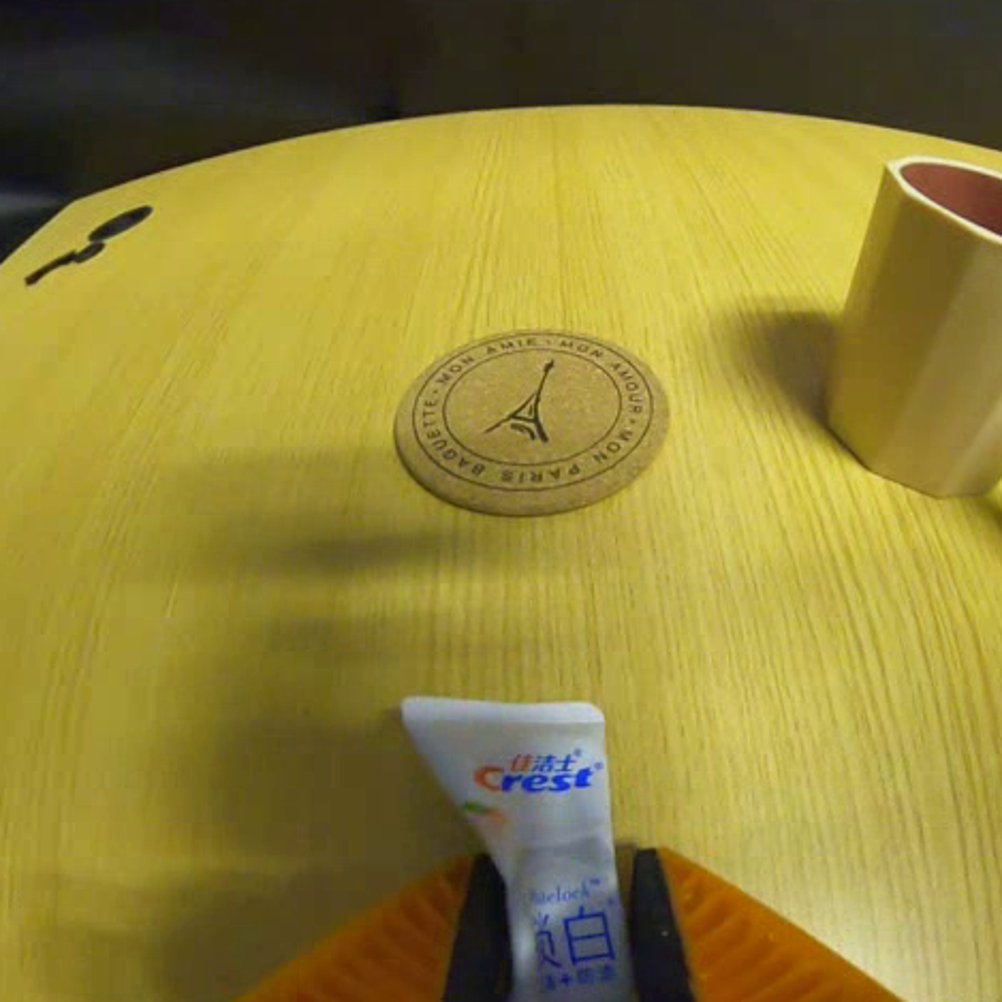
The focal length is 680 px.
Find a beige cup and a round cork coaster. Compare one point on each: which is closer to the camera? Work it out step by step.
Beige cup: pixel (992, 274), depth ≈ 12.7 cm
Round cork coaster: pixel (537, 409), depth ≈ 22.1 cm
Depths: 12.7 < 22.1
Closer to the camera: beige cup
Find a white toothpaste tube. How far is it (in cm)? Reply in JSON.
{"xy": [518, 755], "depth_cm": 13.1}
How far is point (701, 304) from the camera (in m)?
0.26
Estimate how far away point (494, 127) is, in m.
0.40
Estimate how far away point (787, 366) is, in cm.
23.6
